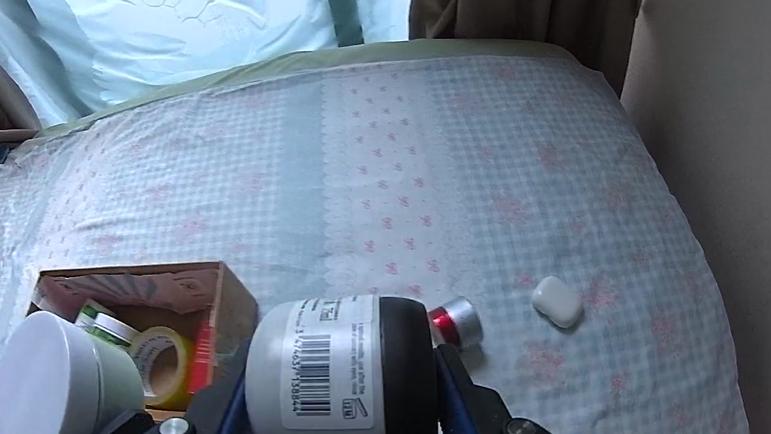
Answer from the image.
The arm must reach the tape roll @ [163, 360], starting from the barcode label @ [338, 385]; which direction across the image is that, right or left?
left
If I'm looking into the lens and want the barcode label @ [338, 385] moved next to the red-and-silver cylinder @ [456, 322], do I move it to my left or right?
left
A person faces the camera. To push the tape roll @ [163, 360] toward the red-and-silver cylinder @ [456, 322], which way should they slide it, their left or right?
left
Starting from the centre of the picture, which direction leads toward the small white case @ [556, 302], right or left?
right
